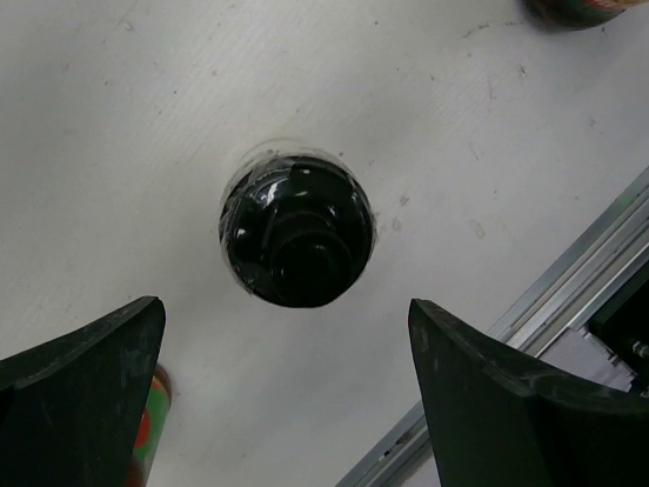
- Does the camera see the cap at pixel (296,235) from a shorter distance than the point at (104,434)? Answer in JSON.
- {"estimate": false}
- Distance from camera: which is greater, the point at (634,184) or the point at (328,202)? Answer in JSON.
- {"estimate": "point at (634,184)"}
- Tell me how far into the scene the point at (121,124) sits, measured from the camera. Answer in inches. A rough figure will do. Answer in JSON.
- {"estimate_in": 10}
